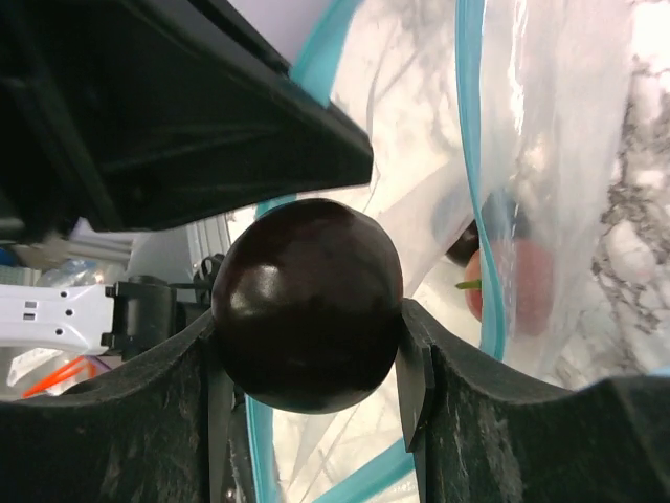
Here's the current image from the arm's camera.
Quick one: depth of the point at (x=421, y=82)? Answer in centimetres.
38.6 centimetres
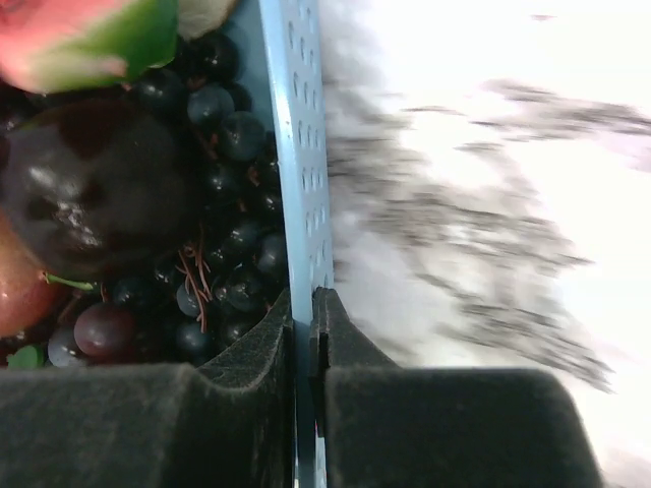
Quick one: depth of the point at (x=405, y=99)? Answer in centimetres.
16.8 centimetres
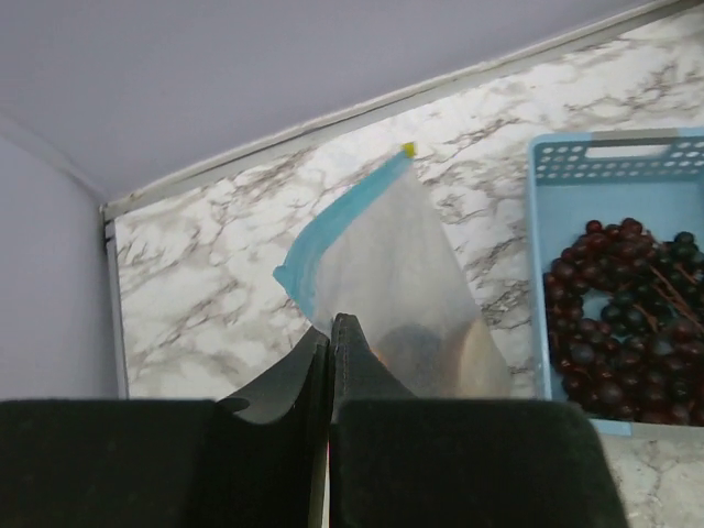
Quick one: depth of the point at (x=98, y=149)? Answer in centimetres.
57.0 centimetres
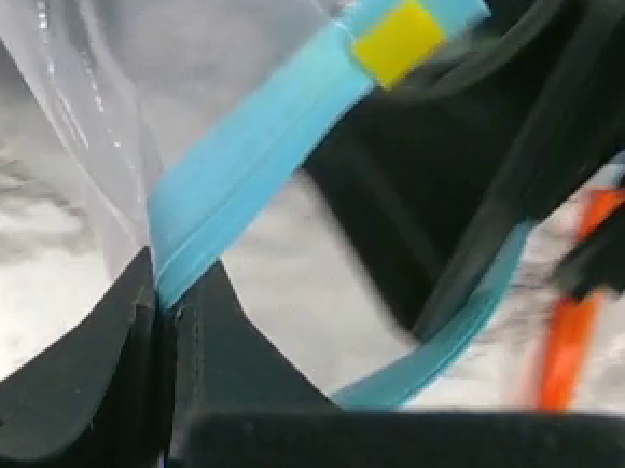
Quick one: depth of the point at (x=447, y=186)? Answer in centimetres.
19.0 centimetres
